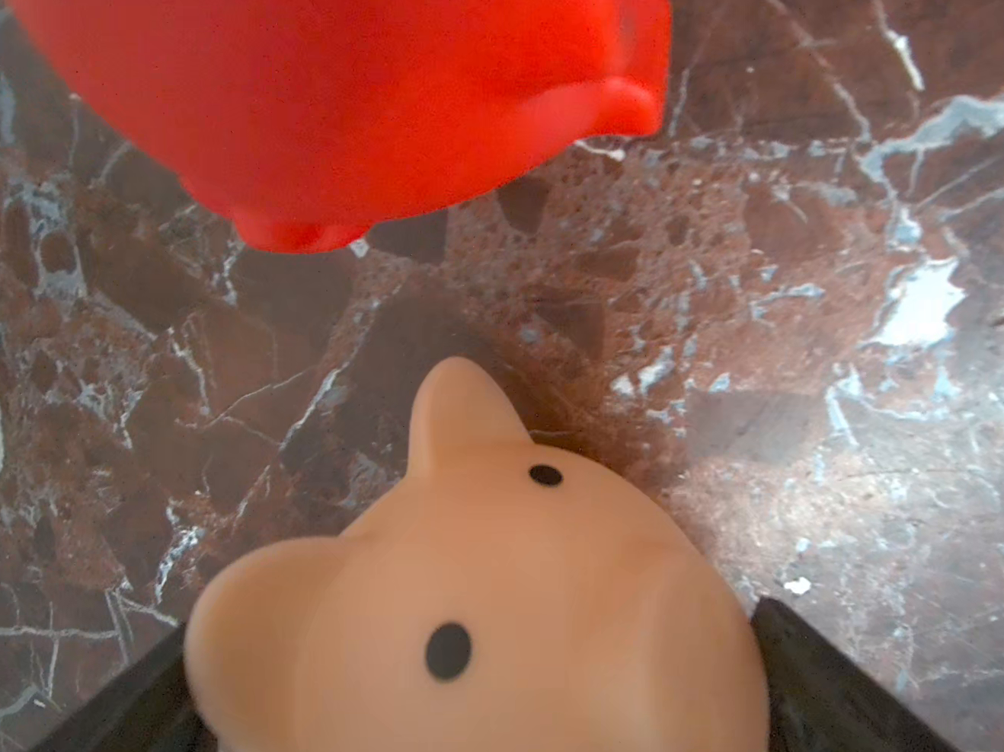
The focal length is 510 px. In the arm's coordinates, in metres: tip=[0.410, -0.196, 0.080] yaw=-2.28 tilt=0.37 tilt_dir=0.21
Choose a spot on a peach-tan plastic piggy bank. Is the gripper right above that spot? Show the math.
Peach-tan plastic piggy bank: pixel (509, 643)
Spot straight below the gripper: (488, 628)
Gap right in the image: about 0.009 m
Gap up in the image: about 0.013 m, after correcting for the viewing angle (in raw pixels, the point is below the landing spot)
Image right, in the arm's axes = (cos(yaw), sin(yaw)) = (cos(-2.28), sin(-2.28)) = (-0.651, -0.759)
Image up, in the arm's axes = (-sin(yaw), cos(yaw)) = (0.759, -0.651)
Move = gap right * image right + gap up * image up = 0.009 * (-0.651, -0.759) + 0.013 * (0.759, -0.651) = (0.004, -0.015) m
Goal = tip + move = (0.410, -0.196) + (0.004, -0.015) = (0.414, -0.211) m
Length of the move = sqrt(0.004^2 + (-0.015)^2) = 0.016 m
Lined up (within 0.02 m)? 0.016 < 0.02, so yes
